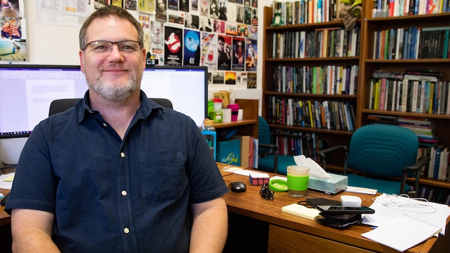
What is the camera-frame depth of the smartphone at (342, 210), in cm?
131.6
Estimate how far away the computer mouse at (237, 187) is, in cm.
167.9
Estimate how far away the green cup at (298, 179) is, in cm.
158.5
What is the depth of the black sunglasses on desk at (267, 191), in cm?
158.6
